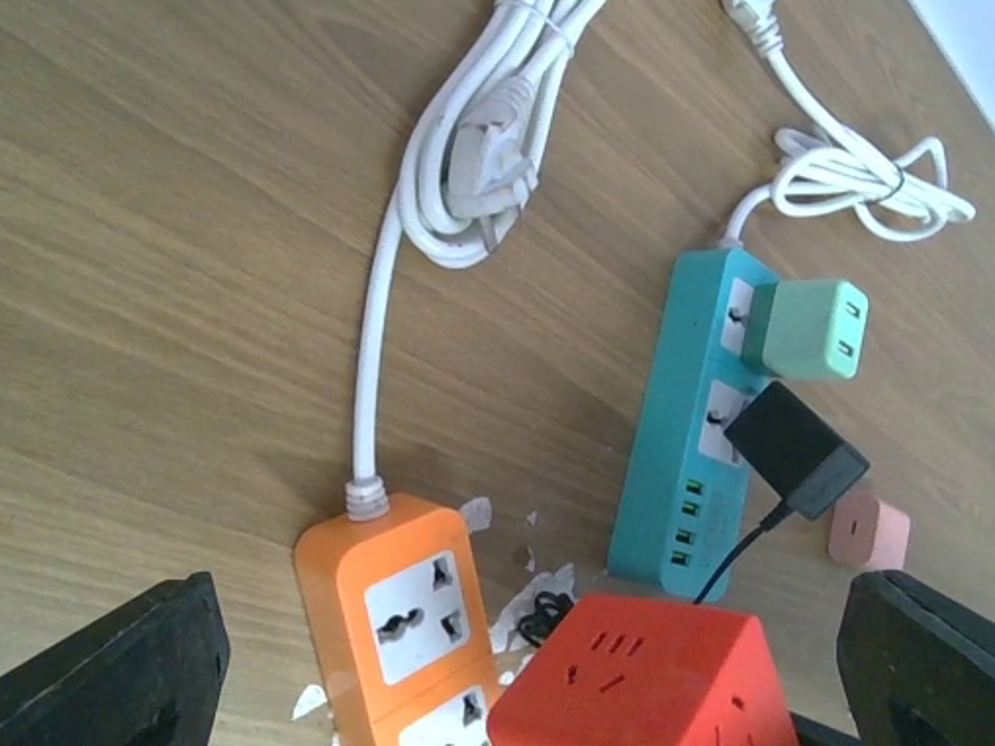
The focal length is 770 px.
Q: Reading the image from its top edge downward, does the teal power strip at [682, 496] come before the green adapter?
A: no
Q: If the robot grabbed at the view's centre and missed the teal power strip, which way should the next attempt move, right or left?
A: right
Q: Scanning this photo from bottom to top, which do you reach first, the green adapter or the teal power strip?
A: the teal power strip
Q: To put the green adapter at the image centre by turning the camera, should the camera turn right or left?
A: right
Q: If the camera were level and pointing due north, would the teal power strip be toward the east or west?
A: east
